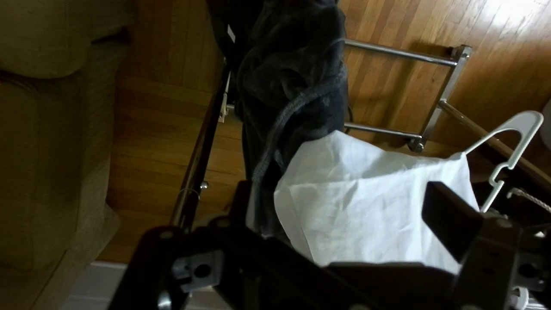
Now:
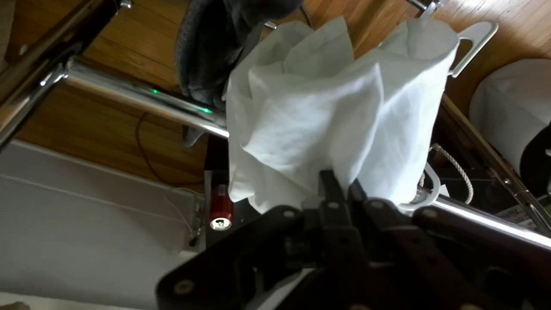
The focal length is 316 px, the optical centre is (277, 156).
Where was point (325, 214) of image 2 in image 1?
on the gripper
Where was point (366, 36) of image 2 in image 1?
[404, 101]
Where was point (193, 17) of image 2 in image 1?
[255, 186]
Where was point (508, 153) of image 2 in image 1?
out of view
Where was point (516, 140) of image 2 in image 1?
out of view
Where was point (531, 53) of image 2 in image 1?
out of view
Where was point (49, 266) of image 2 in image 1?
out of view
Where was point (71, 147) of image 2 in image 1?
hidden
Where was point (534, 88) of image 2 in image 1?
out of view
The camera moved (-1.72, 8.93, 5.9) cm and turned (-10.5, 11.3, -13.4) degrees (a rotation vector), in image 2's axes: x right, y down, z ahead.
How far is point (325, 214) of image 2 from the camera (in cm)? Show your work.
Match in image 1: it moves with the camera, so can't triangulate
Depth ≈ 12.0 cm
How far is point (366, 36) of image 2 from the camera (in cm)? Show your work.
Match in image 1: (404, 101)
Lens distortion: small
Corrected for the turn = (404, 101) rotated by (10.5, -11.3, 13.4) degrees = (356, 68)
Disparity in y = 68 − 36 = 32 px
Pixels from centre = 68 − 156 = -88 px
Depth = (focal length × move down − pixels from centre × move ahead) / disparity = (316 × 8.93 − (-88) × 5.9) / 32 = (2821.88 − (-519.2)) / 32 = 3341.08 / 32 = 104.4 cm
